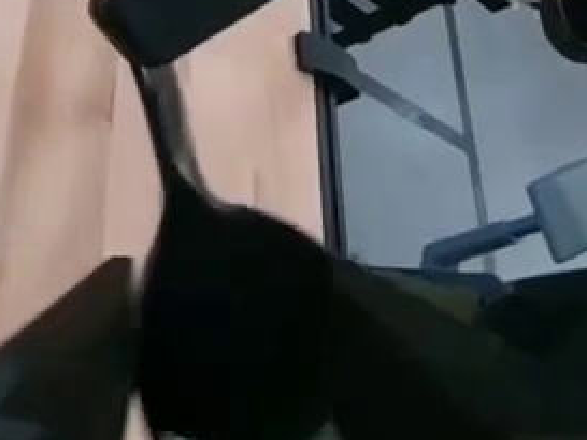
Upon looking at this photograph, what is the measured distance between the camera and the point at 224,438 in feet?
0.36

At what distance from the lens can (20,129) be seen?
283 mm

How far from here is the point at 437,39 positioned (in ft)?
8.54

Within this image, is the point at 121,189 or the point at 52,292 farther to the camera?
the point at 121,189

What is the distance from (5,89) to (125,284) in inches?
8.76

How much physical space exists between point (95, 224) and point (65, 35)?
0.309 ft

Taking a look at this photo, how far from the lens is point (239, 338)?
108 mm

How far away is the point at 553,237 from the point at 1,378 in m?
0.91

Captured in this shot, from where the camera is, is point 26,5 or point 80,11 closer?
point 26,5

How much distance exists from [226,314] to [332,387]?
1.9cm

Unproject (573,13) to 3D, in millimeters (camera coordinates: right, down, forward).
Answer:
(58, -44, 157)

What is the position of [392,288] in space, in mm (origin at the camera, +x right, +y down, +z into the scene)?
(12, 9, 97)

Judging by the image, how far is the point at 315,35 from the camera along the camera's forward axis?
1.546ft

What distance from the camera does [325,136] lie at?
458mm

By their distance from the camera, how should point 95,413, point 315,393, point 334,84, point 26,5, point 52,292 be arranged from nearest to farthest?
point 95,413
point 315,393
point 52,292
point 26,5
point 334,84

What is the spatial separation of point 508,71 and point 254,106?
281.1cm

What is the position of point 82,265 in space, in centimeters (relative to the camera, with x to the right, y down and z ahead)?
(-9.0, 2.0, 29.0)

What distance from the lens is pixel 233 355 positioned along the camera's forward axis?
10.9 cm

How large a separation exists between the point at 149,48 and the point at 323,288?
4.3cm

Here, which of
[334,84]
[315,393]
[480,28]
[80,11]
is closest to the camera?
[315,393]

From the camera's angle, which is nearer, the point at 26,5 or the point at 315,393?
the point at 315,393

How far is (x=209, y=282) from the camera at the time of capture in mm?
109

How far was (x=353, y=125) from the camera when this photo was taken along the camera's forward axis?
6.540ft
